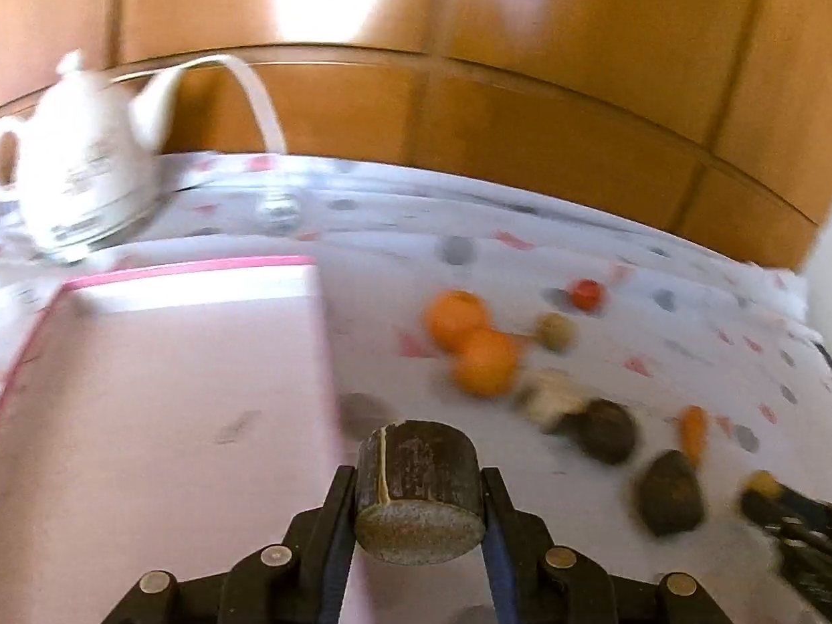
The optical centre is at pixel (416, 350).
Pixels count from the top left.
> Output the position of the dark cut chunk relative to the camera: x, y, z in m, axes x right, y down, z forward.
(0.001, 0.030, 0.095)
